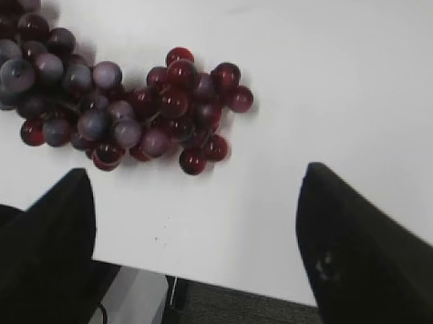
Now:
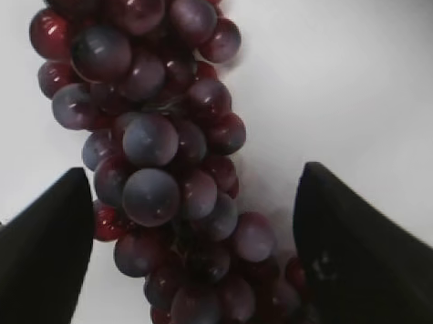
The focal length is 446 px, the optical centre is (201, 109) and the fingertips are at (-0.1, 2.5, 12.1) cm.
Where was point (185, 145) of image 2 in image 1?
[31, 52]
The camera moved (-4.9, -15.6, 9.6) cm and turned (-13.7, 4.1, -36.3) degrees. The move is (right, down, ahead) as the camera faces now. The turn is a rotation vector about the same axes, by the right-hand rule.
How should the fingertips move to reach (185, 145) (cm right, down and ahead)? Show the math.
In image 1: (31, 52)
Lens distortion: small
Without the rotation = (31, 52) rotated by (13.7, -4.1, 36.3) degrees = (89, -172)
Shift in y = -172 − 145 = -317 px
Pixels from centre = -172 − 109 = -281 px
Depth = (focal length × move down − pixels from centre × move ahead) / shift = (446 × (-15.6) − (-281) × 9.6) / (-317) = (-6957.6 − (-2697.6)) / (-317) = -4260 / (-317) = 13.4 cm
Right of the camera = (x − centre x) × depth / focal length = (185 − 201) × 13.4 / 446 = -0.5 cm
Down from the camera = (y − centre y) × depth / focal length = (145 − 109) × 13.4 / 446 = 1.1 cm
Offset = (right, down, depth) − fingertips = (-0.5, 1.1, 13.4) − (-0.1, 2.5, 12.1) = (-0.4, -1.4, 1.3) cm
If I closed now, would that point be between the fingertips? no
